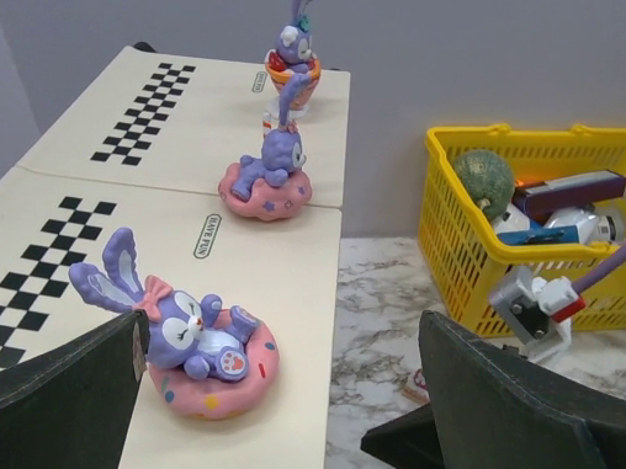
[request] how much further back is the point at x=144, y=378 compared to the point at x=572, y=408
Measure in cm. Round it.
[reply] 16 centimeters
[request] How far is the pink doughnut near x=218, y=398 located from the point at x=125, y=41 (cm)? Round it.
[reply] 62 centimeters
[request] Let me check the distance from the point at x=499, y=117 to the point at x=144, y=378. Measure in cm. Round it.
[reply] 80 centimeters
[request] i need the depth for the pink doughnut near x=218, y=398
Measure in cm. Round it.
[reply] 22 centimeters
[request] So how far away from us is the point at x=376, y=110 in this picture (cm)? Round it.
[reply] 82 centimeters
